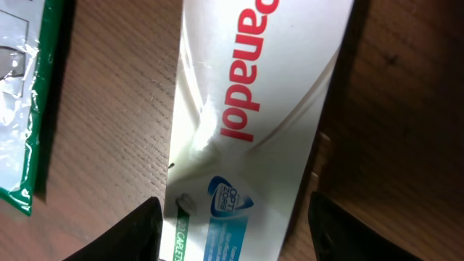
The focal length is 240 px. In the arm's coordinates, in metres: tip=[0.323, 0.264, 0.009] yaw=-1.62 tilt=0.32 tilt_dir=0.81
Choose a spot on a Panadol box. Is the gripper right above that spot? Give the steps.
Panadol box: pixel (246, 109)
Where the gripper would land: (229, 215)
Error right in the picture ≈ 0.007 m
Error up in the picture ≈ 0.044 m
Picture right, in the arm's axes = (cos(yaw), sin(yaw)) = (cos(-1.62), sin(-1.62)) = (-0.049, -0.999)
Picture up, in the arm's axes = (-sin(yaw), cos(yaw)) = (0.999, -0.049)
Move = error right · picture right + error up · picture up = 0.007 · (-0.049, -0.999) + 0.044 · (0.999, -0.049) = (0.044, -0.009) m
New position = tip + move = (0.323, 0.264) + (0.044, -0.009) = (0.367, 0.255) m
Length of the move = √(0.044² + (-0.009)²) = 0.045 m
Lined up (within 0.02 m)? 0.045 ≥ 0.02, so no
